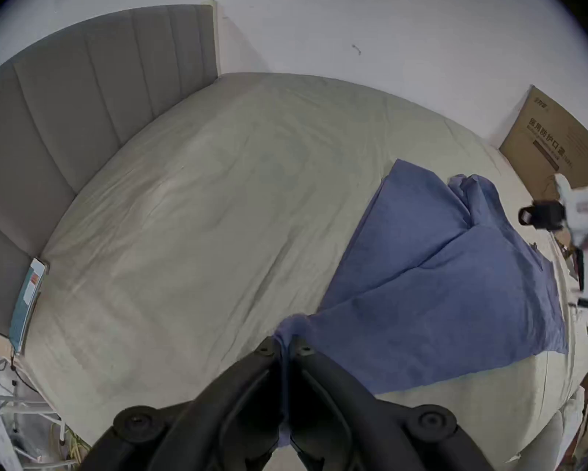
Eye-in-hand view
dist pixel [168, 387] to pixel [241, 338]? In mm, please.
Around 88 mm.
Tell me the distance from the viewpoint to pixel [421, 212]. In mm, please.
Around 280 mm.
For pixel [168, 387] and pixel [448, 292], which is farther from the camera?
Pixel [448, 292].
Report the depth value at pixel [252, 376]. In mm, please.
Around 66 mm.
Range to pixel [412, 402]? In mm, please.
Around 139 mm.
